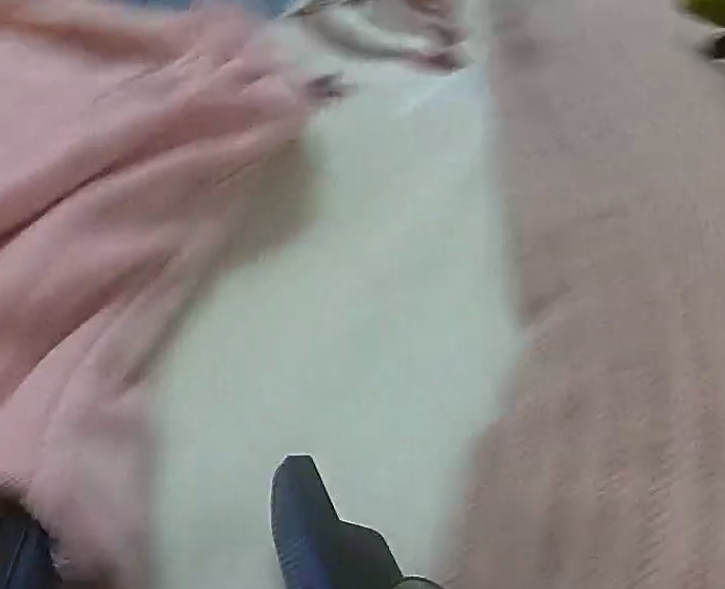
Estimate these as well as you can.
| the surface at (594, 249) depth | 0.195 m |
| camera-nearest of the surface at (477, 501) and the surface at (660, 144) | The surface at (477, 501) |
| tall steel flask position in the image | No tall steel flask visible |
